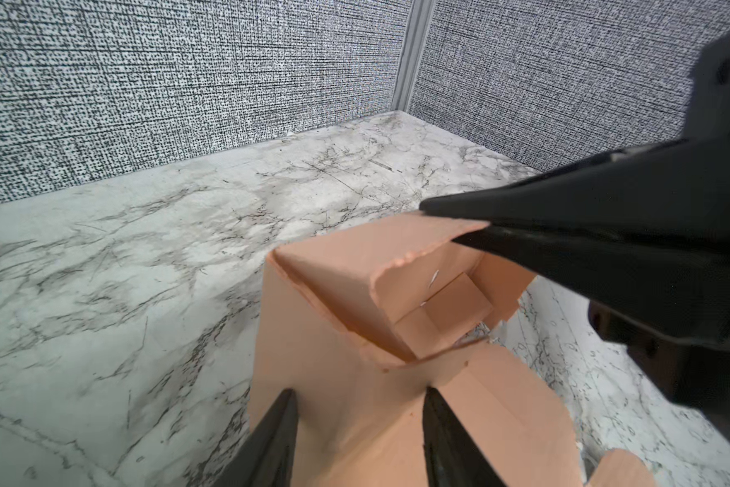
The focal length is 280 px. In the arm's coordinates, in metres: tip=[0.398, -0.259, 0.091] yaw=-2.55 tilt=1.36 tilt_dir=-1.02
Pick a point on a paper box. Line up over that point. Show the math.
Paper box: at (336, 334)
Going straight down, the gripper lands at: (355, 405)
Offset right in the image ≈ -0.011 m
Offset up in the image ≈ -0.001 m
Image right, in the arm's axes = (cos(yaw), sin(yaw)) = (cos(-2.55), sin(-2.55)) = (-0.830, -0.558)
Image up, in the arm's axes = (-sin(yaw), cos(yaw)) = (0.558, -0.830)
Move = offset right × image right + offset up × image up = -0.011 × (-0.830, -0.558) + (-0.001) × (0.558, -0.830) = (0.009, 0.007) m
New position = tip + move = (0.398, -0.259) + (0.009, 0.007) = (0.407, -0.252) m
Length of the move = √(0.009² + 0.007²) = 0.011 m
Lined up before moving (within 0.02 m)? 0.011 < 0.02, so yes
